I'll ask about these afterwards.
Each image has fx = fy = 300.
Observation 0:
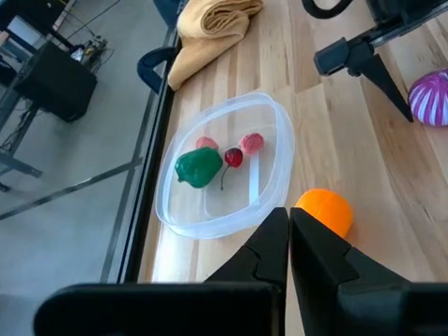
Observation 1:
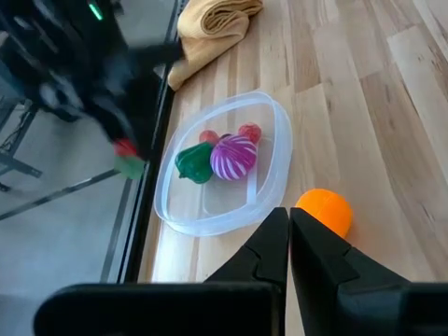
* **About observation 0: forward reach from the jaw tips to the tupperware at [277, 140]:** 25.7 centimeters
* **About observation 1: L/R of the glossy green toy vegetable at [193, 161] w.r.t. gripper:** left
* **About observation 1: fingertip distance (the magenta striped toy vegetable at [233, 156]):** 23.3 centimeters
